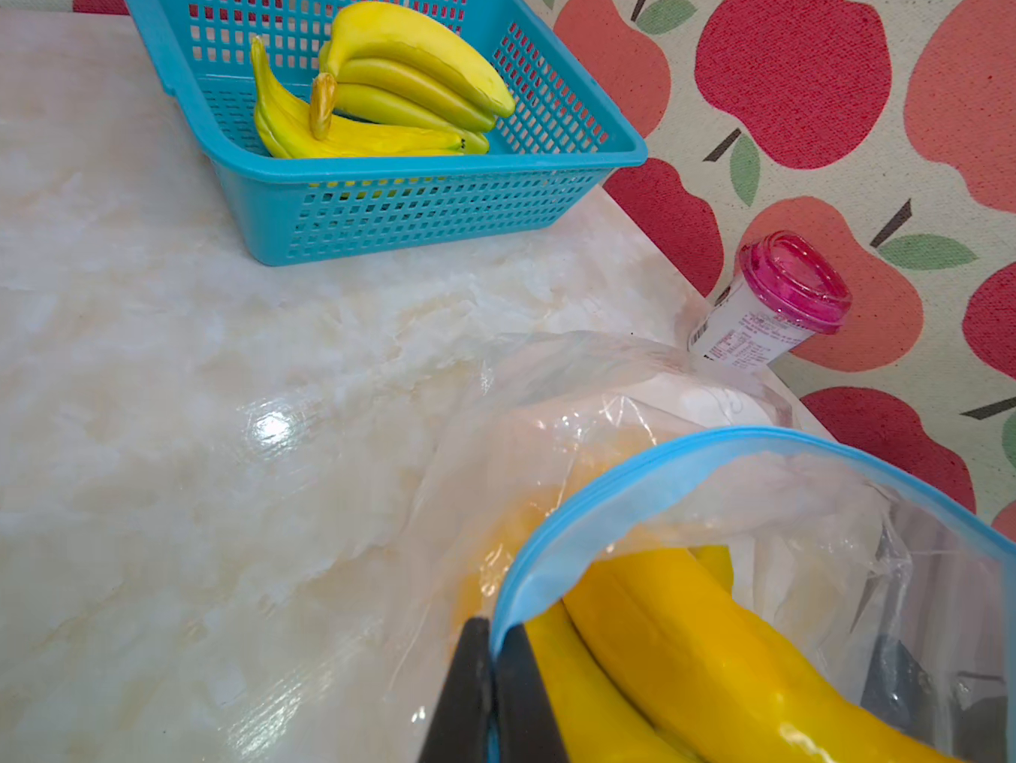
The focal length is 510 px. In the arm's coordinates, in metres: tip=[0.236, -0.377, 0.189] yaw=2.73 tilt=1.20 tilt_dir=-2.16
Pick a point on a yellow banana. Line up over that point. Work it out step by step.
Yellow banana: at (371, 104)
Spot straight below the gripper: (334, 732)
Gap right in the picture ≈ -0.056 m, after correcting for the viewing angle (in raw pixels, the point is right of the landing spot)
Gap up in the picture ≈ 0.401 m
Picture right, in the arm's axes = (cos(yaw), sin(yaw)) = (cos(2.73), sin(2.73)) = (-0.916, 0.400)
Picture up, in the arm's axes = (-sin(yaw), cos(yaw)) = (-0.400, -0.916)
Move = gap right · picture right + gap up · picture up = -0.056 · (-0.916, 0.400) + 0.401 · (-0.400, -0.916) = (-0.109, -0.390) m
Goal = tip + move = (0.236, -0.377) + (-0.109, -0.390) = (0.127, -0.767) m
Length of the move = √((-0.109)² + (-0.390)²) = 0.405 m
Lined up before the move (within 0.02 m)? 0.405 ≥ 0.02, so no
